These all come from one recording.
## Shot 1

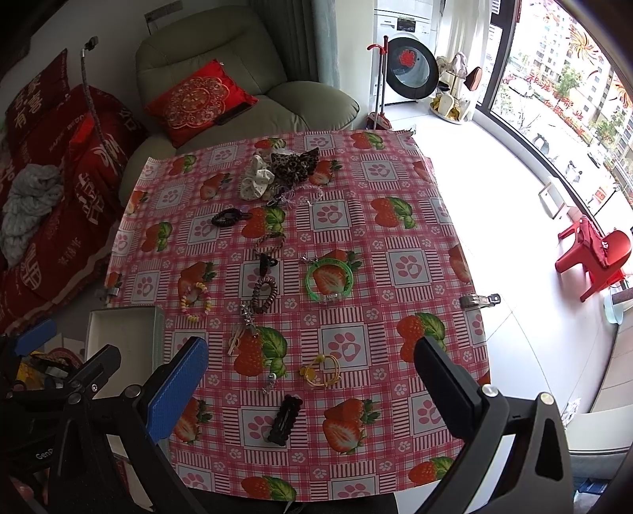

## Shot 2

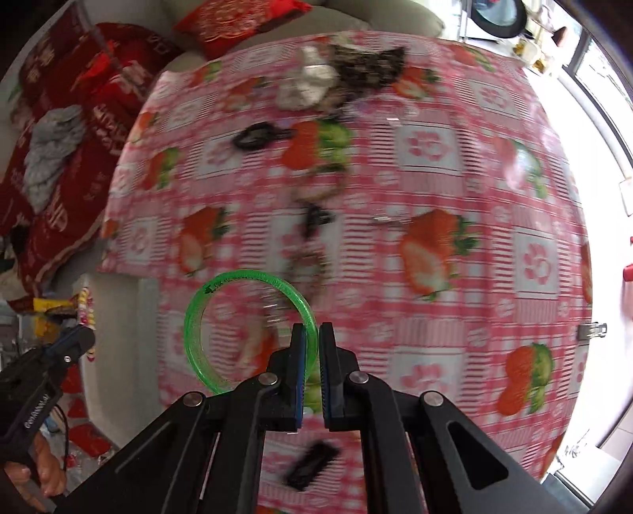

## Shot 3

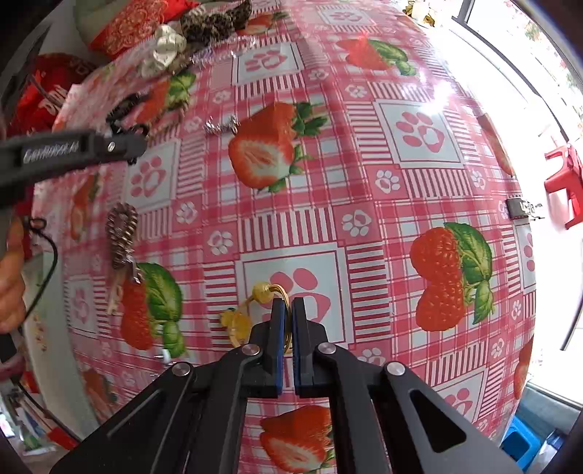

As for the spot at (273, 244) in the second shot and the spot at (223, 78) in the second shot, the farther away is the spot at (223, 78) in the second shot.
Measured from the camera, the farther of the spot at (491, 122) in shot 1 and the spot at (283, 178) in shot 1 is the spot at (491, 122) in shot 1.
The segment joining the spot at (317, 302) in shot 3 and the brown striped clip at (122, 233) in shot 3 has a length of 17.3cm.
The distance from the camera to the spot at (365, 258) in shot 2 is 21.7cm.
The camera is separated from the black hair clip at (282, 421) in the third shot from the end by 29.9cm.
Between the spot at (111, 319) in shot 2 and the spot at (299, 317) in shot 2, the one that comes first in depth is the spot at (299, 317) in shot 2.
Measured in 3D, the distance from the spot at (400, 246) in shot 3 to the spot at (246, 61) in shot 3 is 24.7cm.
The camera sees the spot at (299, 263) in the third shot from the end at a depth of 41.2cm.
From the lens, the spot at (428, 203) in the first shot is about 45.4cm away.
